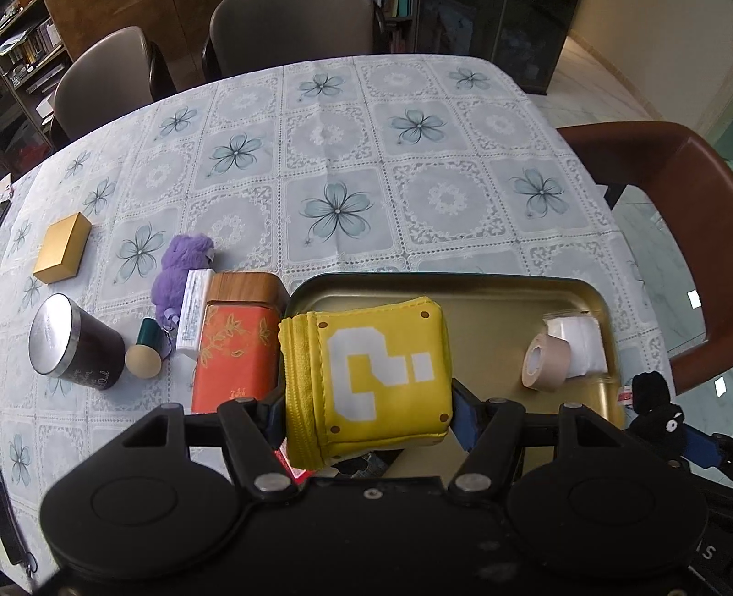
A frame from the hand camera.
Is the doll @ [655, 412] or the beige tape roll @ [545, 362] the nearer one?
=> doll
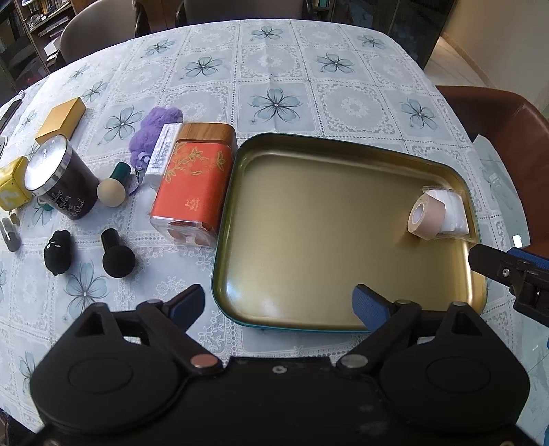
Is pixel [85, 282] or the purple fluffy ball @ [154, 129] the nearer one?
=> pixel [85, 282]
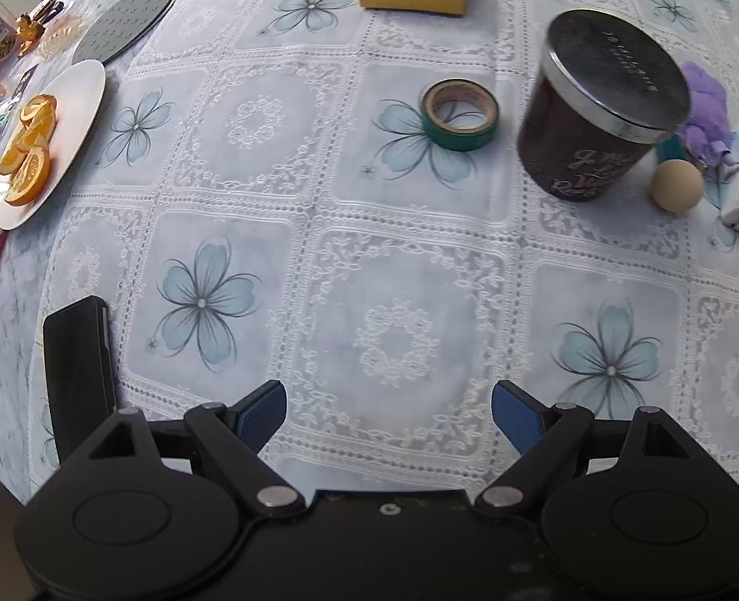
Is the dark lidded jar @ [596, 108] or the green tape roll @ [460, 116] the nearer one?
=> dark lidded jar
